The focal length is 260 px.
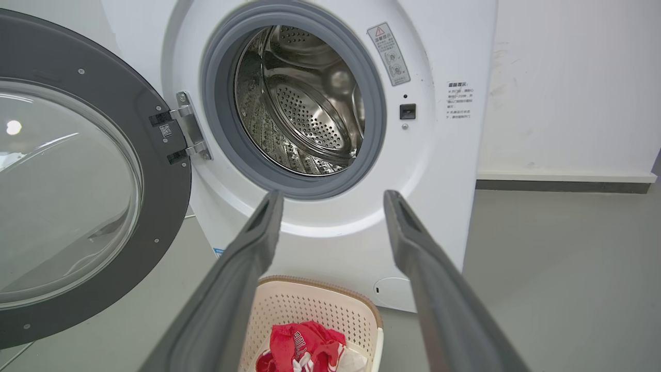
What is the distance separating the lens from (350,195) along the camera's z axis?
483 millimetres

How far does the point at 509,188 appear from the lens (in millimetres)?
933

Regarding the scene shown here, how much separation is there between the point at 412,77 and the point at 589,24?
2.395 ft

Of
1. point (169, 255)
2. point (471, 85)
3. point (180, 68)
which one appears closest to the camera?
point (471, 85)

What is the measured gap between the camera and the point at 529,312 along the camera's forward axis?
0.561 m

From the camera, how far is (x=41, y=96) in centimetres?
32.8

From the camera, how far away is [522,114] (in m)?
0.810

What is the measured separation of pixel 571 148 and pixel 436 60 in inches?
32.76

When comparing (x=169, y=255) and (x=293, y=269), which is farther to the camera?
(x=169, y=255)

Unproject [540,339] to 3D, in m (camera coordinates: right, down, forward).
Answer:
(0.445, 0.324, 0.509)

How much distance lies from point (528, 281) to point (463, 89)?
0.581m

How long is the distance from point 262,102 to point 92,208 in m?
0.549

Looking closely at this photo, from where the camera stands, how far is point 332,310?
557mm

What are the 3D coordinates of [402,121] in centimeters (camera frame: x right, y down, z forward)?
(11.3, -9.4, 38.4)

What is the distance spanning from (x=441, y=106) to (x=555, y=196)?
85.8 centimetres

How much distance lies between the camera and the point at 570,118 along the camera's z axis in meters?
0.771

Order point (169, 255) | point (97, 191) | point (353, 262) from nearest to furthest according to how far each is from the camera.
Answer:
point (97, 191) < point (353, 262) < point (169, 255)

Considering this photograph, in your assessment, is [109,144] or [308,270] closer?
[109,144]

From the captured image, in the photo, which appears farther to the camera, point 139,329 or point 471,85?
point 139,329

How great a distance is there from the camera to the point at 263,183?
54.3 centimetres

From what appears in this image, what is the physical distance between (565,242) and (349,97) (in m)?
0.750

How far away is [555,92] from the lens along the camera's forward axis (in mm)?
753

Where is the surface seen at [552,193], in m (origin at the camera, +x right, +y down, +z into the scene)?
(0.808, 0.034, 0.890)
